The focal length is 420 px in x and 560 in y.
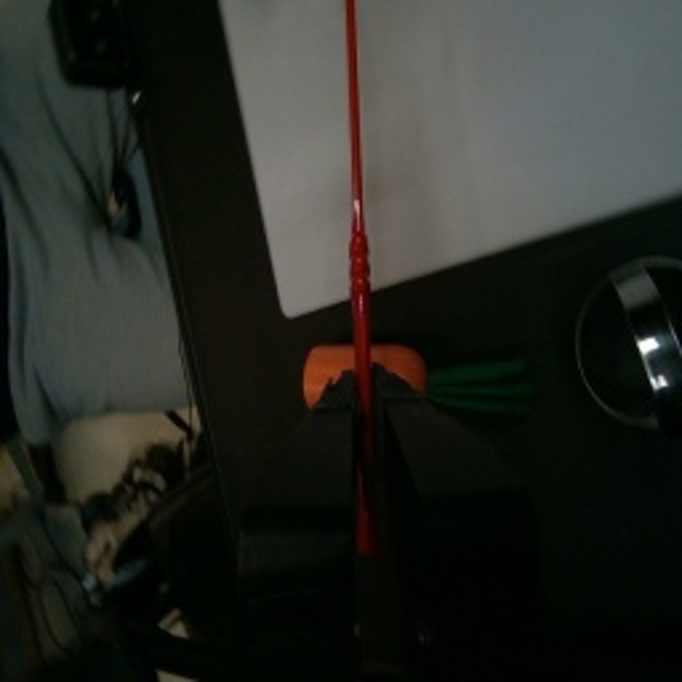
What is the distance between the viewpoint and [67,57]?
30.2 cm

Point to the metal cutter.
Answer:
(640, 334)

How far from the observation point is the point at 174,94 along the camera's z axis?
324 millimetres

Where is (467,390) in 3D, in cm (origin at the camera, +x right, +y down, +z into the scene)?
(7.1, 2.1, 23.9)

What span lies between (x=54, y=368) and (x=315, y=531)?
0.676 metres

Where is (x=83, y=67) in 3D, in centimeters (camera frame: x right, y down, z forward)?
(-19.3, -15.3, 30.7)

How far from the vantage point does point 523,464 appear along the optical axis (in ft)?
0.775

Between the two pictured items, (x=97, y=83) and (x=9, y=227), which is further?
(x=9, y=227)

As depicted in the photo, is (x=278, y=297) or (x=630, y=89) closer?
(x=630, y=89)

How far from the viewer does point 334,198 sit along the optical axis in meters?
0.270

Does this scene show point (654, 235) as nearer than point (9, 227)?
Yes

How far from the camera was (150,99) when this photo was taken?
1.109 ft

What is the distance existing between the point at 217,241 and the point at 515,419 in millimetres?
235

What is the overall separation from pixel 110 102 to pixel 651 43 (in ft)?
1.991

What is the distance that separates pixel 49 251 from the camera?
0.590 meters

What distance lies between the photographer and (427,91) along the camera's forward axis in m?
0.232

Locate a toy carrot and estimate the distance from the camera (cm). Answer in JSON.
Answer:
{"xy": [360, 371], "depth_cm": 11.9}

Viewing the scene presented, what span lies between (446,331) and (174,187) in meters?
0.238

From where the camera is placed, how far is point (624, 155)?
7.64 inches
